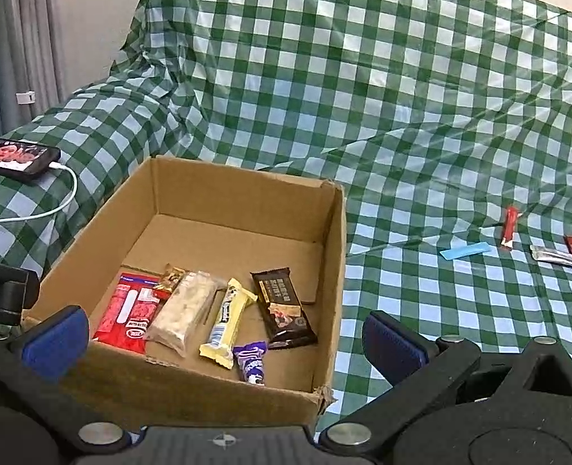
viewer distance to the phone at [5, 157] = 447 millimeters
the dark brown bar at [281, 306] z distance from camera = 478 millimeters
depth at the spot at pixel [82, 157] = 536 millimeters
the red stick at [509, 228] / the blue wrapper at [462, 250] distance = 125 millimeters
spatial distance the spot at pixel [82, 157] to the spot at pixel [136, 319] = 256 millimeters
